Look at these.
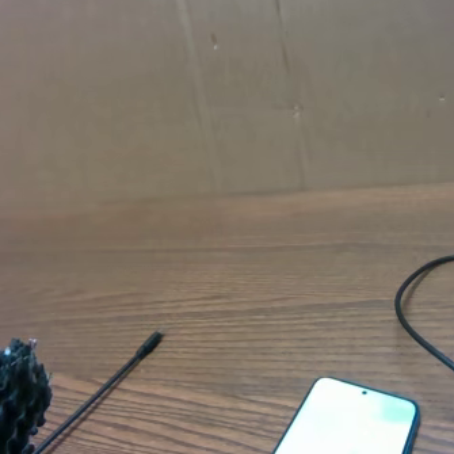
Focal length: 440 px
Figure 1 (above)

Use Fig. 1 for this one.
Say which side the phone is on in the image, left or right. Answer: Right.
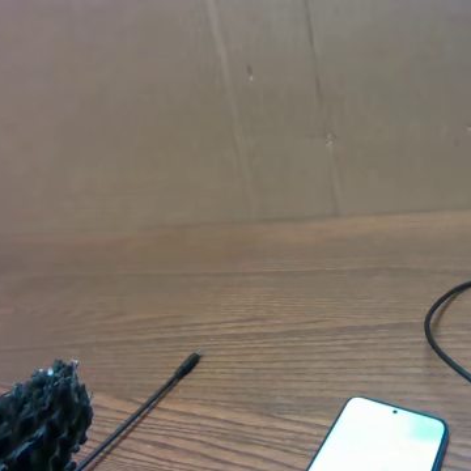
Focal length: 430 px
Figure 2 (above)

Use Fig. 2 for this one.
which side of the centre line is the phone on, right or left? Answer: Right.
